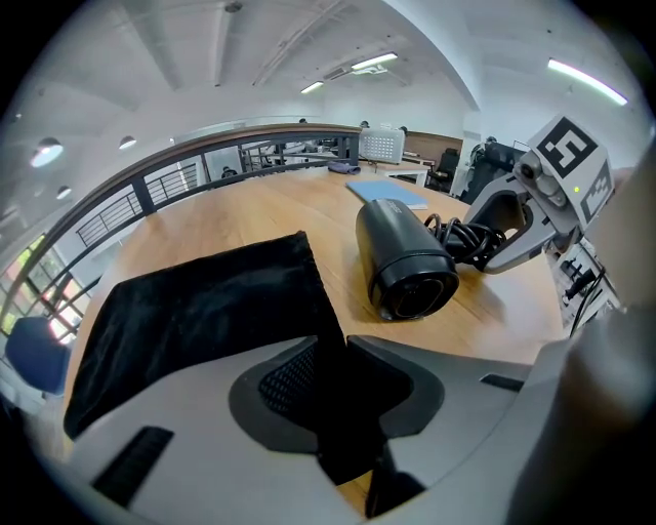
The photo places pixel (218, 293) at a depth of 14.1 cm.
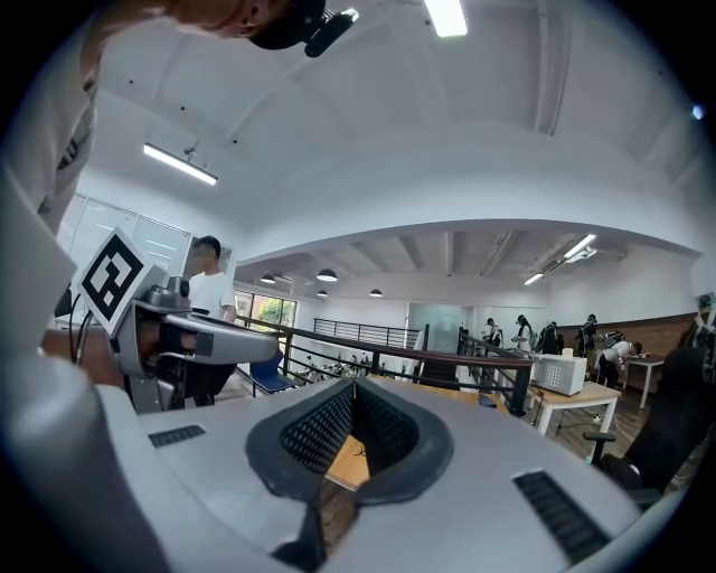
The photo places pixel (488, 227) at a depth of 124.6 cm.
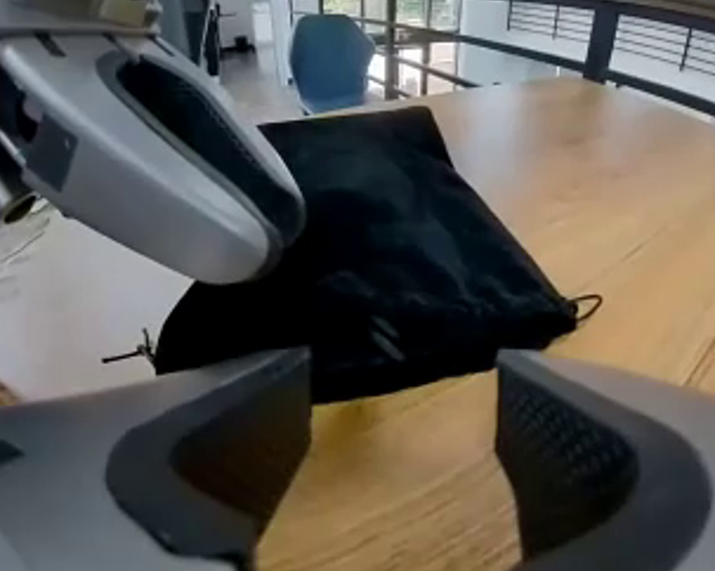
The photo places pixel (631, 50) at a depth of 376.5 cm.
